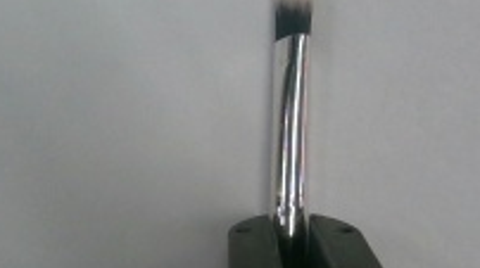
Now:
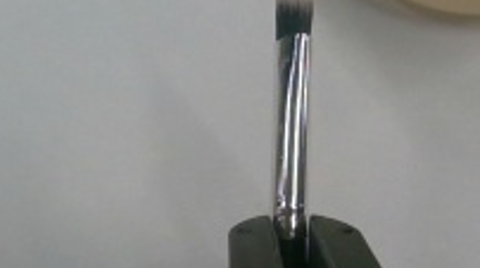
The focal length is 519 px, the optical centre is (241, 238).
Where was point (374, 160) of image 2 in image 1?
[473, 23]
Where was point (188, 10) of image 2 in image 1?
out of view
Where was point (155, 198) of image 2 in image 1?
[127, 64]
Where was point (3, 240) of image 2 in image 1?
out of view
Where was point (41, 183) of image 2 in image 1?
out of view
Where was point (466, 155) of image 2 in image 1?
out of view
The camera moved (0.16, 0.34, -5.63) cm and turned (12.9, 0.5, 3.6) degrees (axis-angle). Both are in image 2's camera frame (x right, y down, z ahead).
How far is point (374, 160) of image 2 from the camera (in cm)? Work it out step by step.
In image 1: (473, 23)
Lens distortion: small
Corrected for the turn = (473, 23) rotated by (-12.9, -0.5, -3.6) degrees = (443, 138)
Shift in x = 443 − 374 = 69 px
Pixels from centre = 443 − 241 = 202 px
Depth = (focal length × move right − pixels from centre × move ahead) / shift = (519 × 0.16 − 202 × (-5.63)) / 69 = (83.04 − (-1137.26)) / 69 = 1220.3 / 69 = 17.7 cm
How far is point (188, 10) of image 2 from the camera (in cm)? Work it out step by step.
In image 1: out of view, so can't triangulate
Depth by eye ≈ 18.6 cm
